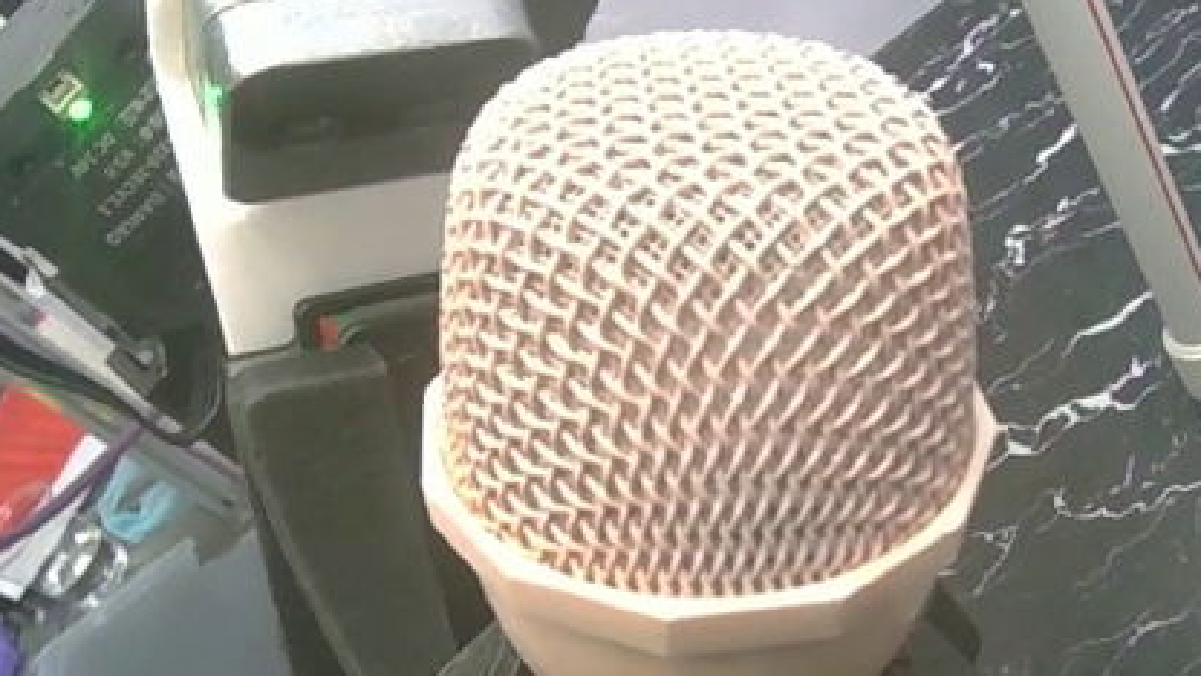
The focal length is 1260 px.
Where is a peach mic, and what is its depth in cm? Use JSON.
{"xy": [708, 423], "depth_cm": 9.4}
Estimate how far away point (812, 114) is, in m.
0.096
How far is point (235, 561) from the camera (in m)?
0.991
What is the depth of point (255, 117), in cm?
16.4
